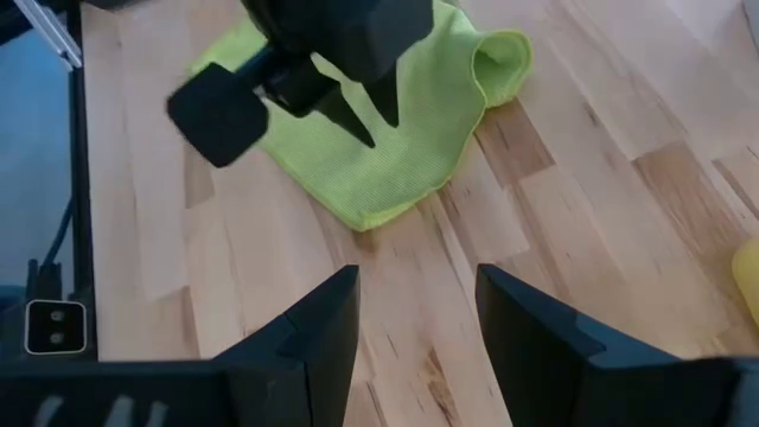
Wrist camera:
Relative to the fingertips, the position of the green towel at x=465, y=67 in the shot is higher.
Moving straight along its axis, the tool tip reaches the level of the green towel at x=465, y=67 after 20 cm.
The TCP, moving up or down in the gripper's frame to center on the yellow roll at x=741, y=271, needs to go 5 cm down.
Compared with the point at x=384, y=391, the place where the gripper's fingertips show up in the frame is higher.
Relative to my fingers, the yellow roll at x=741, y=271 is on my right.
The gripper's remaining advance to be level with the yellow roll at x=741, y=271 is 10 cm.
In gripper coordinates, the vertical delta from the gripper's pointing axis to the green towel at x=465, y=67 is 6 cm up.
